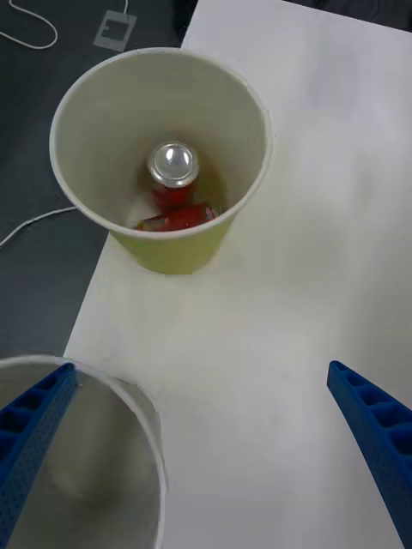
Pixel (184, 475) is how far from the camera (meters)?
0.449 m
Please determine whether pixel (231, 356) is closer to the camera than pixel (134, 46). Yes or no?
Yes
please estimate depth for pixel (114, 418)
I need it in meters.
0.464 m
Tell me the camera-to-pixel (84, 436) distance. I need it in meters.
0.458 m
